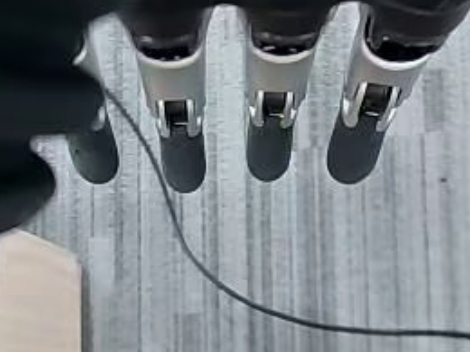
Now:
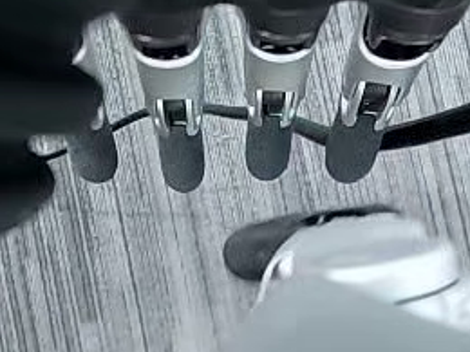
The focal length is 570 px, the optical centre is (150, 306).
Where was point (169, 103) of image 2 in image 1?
on the gripper
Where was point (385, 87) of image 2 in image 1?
on the gripper
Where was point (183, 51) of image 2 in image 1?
on the gripper
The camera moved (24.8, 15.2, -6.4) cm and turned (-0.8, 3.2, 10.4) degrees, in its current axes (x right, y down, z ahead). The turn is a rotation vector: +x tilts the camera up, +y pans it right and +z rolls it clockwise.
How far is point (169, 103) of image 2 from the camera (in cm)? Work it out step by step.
Match in image 1: it moves with the camera, so can't triangulate
Depth by eye ≈ 15.2 cm
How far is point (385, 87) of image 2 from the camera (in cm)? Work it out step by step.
Match in image 1: it moves with the camera, so can't triangulate
Depth by eye ≈ 13.5 cm
